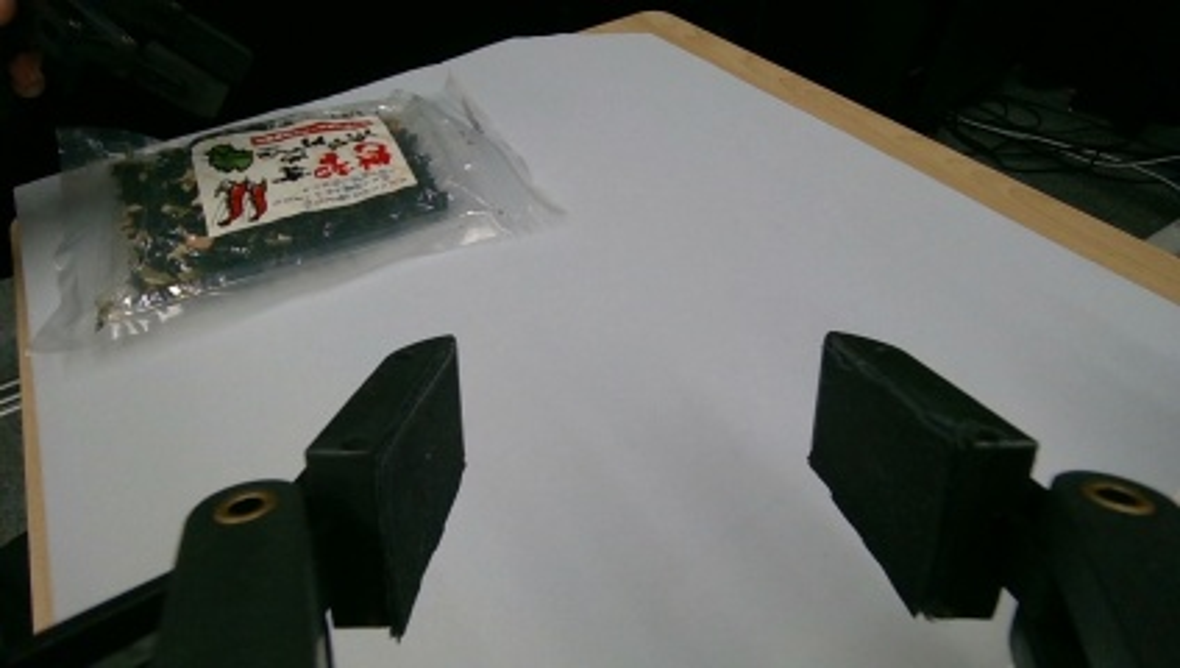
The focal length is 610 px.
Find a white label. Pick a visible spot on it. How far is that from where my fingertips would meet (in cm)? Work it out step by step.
Where the fingertips would meet: pixel (637, 369), depth ≈ 11.2 cm
White label: pixel (313, 165), depth ≈ 37.9 cm
Forward = object depth - fingertip depth = 37.9 - 11.2 = 26.7 cm
Right of the fingertips ≈ -18.3 cm
Down from the fingertips ≈ -11.3 cm
Total distance = √(forward² + right² + down²) = √(26.7² + (-18.3)² + (-11.3)²) = 34.3 cm
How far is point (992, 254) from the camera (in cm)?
34.6
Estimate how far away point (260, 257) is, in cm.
33.4
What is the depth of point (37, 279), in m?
0.352
